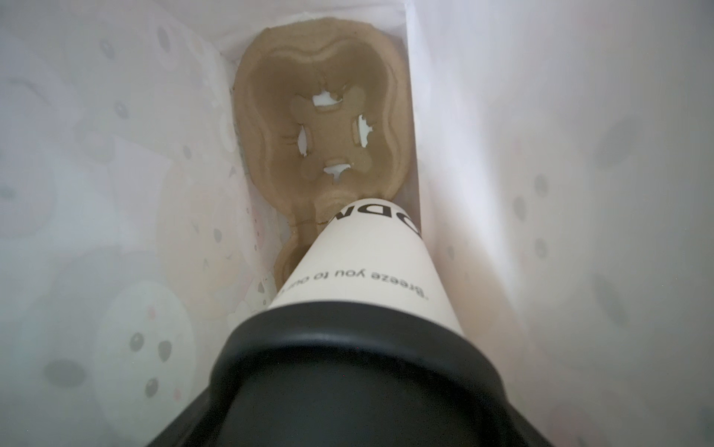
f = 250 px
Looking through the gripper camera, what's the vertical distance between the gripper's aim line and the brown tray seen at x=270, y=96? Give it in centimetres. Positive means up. 9
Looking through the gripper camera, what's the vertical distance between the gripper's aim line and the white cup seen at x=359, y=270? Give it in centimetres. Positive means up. 4
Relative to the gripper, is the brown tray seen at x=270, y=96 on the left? yes
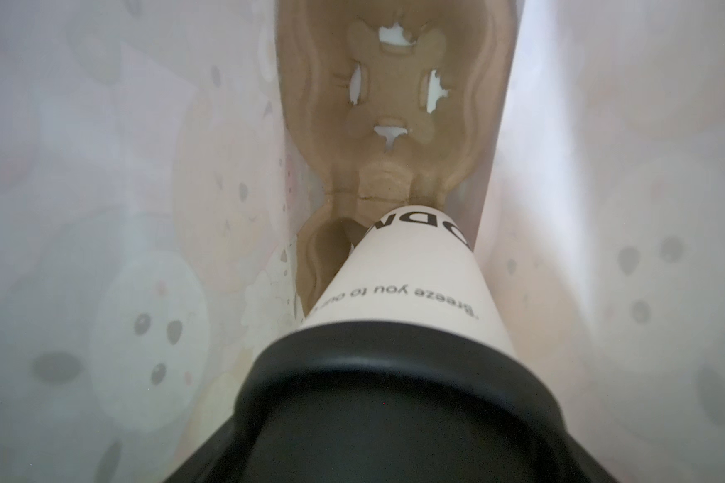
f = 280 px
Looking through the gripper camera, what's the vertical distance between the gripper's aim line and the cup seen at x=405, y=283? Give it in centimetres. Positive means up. 5
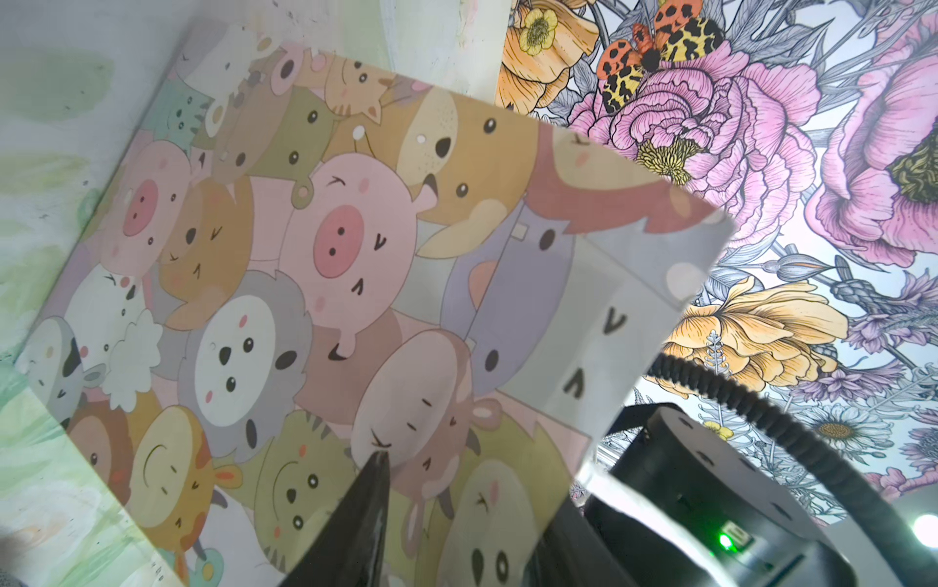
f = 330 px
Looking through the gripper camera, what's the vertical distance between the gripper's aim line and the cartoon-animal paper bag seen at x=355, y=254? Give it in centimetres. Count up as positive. 5
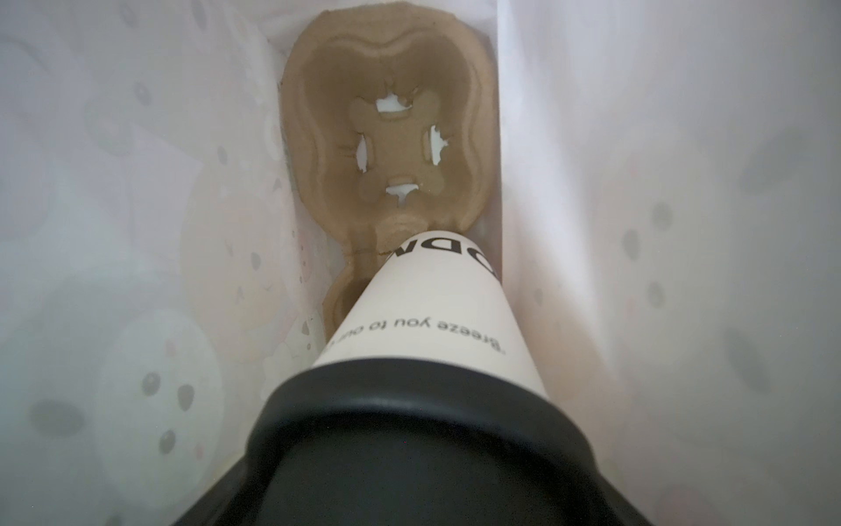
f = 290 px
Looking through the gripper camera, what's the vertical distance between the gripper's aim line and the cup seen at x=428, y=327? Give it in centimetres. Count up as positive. 4
